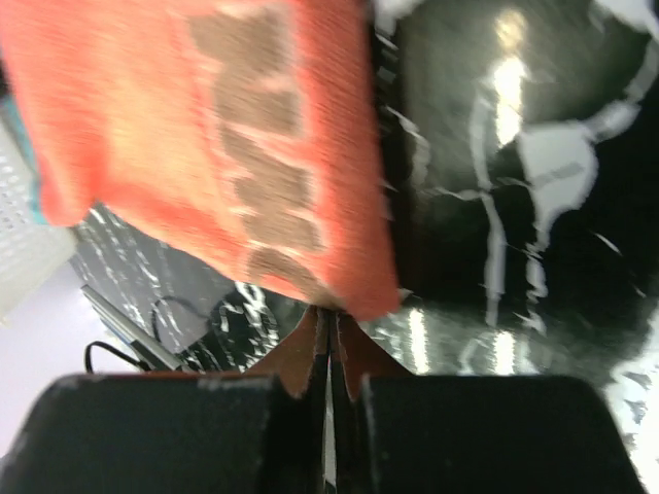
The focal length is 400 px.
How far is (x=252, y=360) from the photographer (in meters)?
0.265

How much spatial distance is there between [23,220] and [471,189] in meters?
0.491

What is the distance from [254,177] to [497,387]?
9.0 cm

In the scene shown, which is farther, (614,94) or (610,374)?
(610,374)

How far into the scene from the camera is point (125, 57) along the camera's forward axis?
123 millimetres

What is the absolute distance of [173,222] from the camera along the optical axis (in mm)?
159

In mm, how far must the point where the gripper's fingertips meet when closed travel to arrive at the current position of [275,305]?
55

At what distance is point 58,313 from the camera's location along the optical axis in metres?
0.686

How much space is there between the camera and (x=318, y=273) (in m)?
0.114

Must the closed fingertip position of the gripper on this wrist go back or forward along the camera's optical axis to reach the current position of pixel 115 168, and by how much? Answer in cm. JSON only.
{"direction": "forward", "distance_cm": 2.4}

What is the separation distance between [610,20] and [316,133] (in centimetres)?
5.5

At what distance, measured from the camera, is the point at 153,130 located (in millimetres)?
140

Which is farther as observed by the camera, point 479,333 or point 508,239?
point 479,333

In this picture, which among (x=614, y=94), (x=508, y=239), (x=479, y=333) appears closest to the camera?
(x=614, y=94)

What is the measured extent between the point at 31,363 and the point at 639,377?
840 millimetres

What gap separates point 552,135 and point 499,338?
5.8 centimetres

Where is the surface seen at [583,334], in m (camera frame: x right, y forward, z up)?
(0.058, 0.093, -0.019)

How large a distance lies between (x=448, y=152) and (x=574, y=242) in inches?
1.29

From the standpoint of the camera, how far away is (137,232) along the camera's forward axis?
290 millimetres

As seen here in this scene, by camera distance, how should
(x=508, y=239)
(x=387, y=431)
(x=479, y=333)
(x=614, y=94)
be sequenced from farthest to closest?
1. (x=479, y=333)
2. (x=508, y=239)
3. (x=614, y=94)
4. (x=387, y=431)

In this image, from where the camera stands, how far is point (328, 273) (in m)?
0.112

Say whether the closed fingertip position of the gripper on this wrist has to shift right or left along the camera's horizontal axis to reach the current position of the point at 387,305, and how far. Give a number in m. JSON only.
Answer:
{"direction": "right", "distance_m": 0.018}

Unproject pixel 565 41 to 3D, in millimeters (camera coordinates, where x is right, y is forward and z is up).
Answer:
(39, 67, 35)

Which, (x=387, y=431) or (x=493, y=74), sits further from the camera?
(x=493, y=74)

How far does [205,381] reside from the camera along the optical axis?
0.112 ft

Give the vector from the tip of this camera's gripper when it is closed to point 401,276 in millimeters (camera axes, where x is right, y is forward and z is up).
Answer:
(23, -25, 12)

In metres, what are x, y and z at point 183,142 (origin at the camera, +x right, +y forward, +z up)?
(-0.049, 0.132, 0.036)
